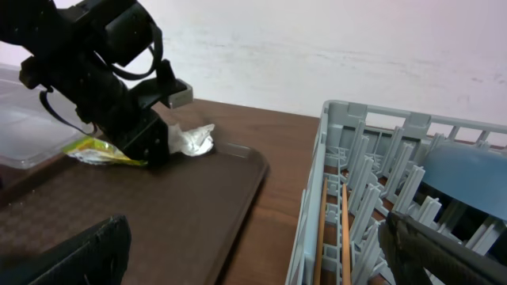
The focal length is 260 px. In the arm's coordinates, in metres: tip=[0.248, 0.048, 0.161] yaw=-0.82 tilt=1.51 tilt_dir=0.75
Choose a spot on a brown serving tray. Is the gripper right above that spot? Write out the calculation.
Brown serving tray: pixel (184, 202)
Where the gripper would land: below the image
Error right in the image: about -0.085 m
Error up in the image: about 0.193 m
Image right, in the arm's axes = (cos(yaw), sin(yaw)) = (cos(-0.82), sin(-0.82)) = (0.682, -0.731)
Image up, in the arm's axes = (-sin(yaw), cos(yaw)) = (0.731, 0.682)
Move = error right * image right + error up * image up = -0.085 * (0.682, -0.731) + 0.193 * (0.731, 0.682) = (0.083, 0.194) m
New position = tip + move = (0.248, 0.048) + (0.083, 0.194) = (0.331, 0.242) m
Length of the move = sqrt(0.083^2 + 0.194^2) = 0.211 m
Lined up (within 0.02 m)? 0.211 >= 0.02, so no
